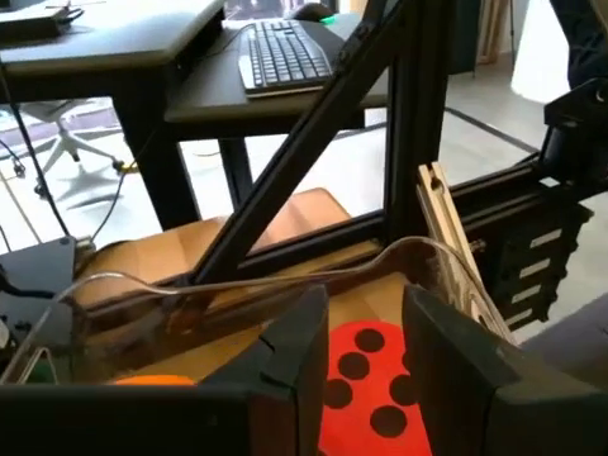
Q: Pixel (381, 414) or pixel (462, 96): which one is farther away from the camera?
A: Pixel (462, 96)
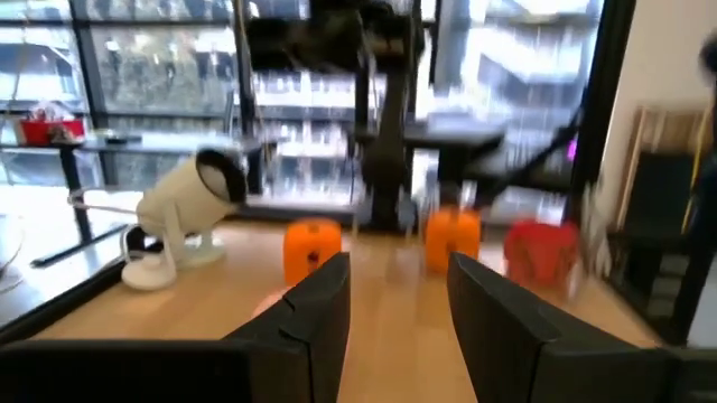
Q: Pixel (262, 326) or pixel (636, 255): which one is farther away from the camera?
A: Pixel (636, 255)
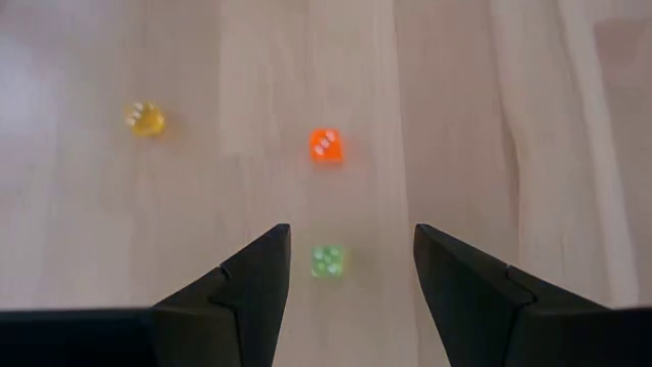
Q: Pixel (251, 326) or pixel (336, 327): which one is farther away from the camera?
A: Pixel (336, 327)
